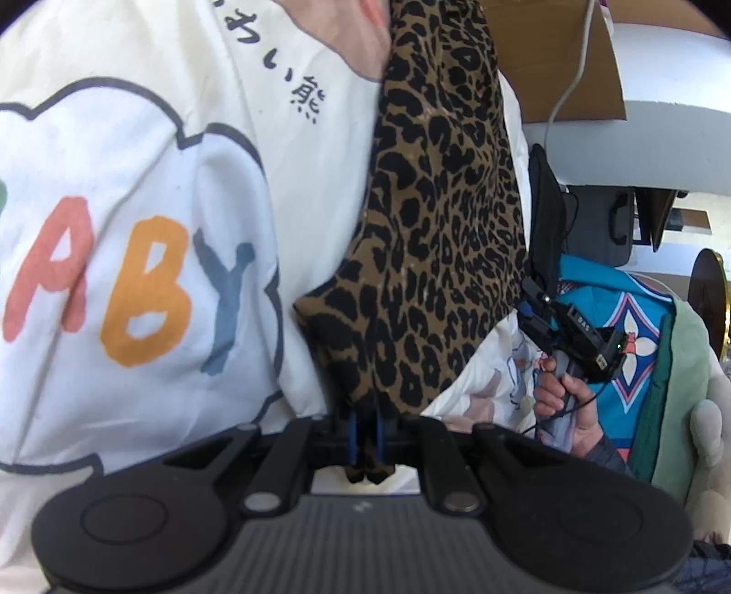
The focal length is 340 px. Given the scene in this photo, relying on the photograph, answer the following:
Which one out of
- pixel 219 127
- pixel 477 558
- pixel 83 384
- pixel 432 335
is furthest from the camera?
pixel 432 335

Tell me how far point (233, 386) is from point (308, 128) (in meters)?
0.100

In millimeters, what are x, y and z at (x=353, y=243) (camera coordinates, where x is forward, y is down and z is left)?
(144, -33, 6)

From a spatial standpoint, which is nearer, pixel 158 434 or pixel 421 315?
pixel 158 434

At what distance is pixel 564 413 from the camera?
0.360 metres

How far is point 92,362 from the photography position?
64 millimetres

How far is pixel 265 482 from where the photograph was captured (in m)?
0.063

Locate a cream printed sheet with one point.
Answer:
[137, 137]

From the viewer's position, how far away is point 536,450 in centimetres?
7.4

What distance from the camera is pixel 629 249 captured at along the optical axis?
0.671 meters

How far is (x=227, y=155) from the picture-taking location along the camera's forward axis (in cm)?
8.9

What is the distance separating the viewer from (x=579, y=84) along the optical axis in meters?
0.355

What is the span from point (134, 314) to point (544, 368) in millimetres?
437

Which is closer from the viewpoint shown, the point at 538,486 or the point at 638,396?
the point at 538,486

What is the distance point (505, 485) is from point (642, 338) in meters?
0.568

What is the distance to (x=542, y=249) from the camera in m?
0.479

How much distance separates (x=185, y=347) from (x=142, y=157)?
0.183 feet

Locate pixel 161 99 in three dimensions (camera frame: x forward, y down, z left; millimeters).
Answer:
(68, -63, 59)
